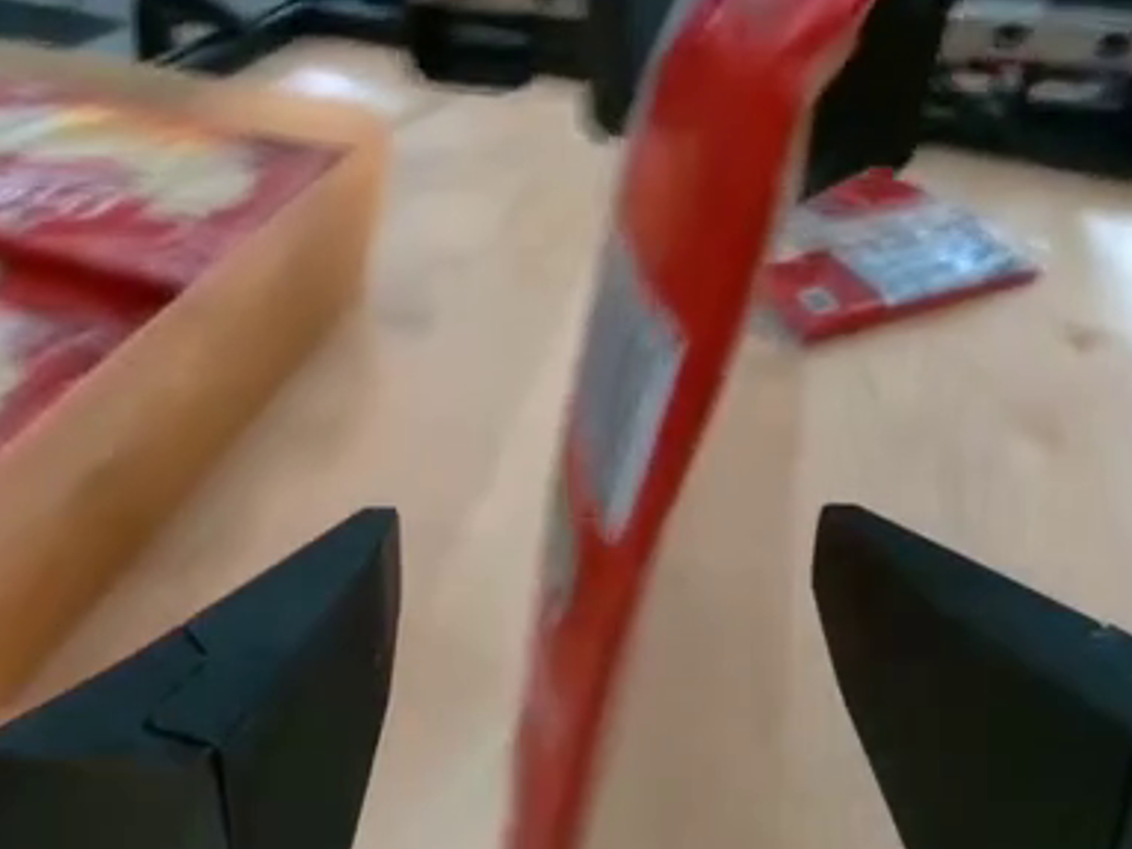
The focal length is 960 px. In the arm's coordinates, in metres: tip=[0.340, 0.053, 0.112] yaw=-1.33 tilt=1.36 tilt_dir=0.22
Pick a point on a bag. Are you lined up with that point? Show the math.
Bag: at (669, 300)
Going straight down, the gripper lands: below the picture
Offset right in the picture: about 0.004 m
Offset up in the picture: about 0.010 m
Picture right, in the arm's axes = (cos(yaw), sin(yaw)) = (cos(-1.33), sin(-1.33)) = (0.238, -0.971)
Picture up, in the arm's axes = (-sin(yaw), cos(yaw)) = (0.971, 0.238)
Move = offset right * picture right + offset up * picture up = 0.004 * (0.238, -0.971) + 0.010 * (0.971, 0.238) = (0.011, -0.002) m
New position = tip + move = (0.340, 0.053) + (0.011, -0.002) = (0.351, 0.051) m
Length of the move = sqrt(0.011^2 + (-0.002)^2) = 0.011 m
Lined up (within 0.02 m)? 0.011 < 0.02, so yes
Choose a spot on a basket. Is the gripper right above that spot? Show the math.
Basket: at (125, 483)
Going straight down, the gripper lands: below the picture
Offset right in the picture: about -0.104 m
Offset up in the picture: about 0.111 m
Picture right, in the arm's axes = (cos(yaw), sin(yaw)) = (cos(-1.33), sin(-1.33)) = (0.238, -0.971)
Picture up, in the arm's axes = (-sin(yaw), cos(yaw)) = (0.971, 0.238)
Move = offset right * picture right + offset up * picture up = -0.104 * (0.238, -0.971) + 0.111 * (0.971, 0.238) = (0.083, 0.127) m
New position = tip + move = (0.340, 0.053) + (0.083, 0.127) = (0.423, 0.180) m
Length of the move = sqrt(0.083^2 + 0.127^2) = 0.152 m
Lined up (within 0.02 m)? 0.152 >= 0.02, so no
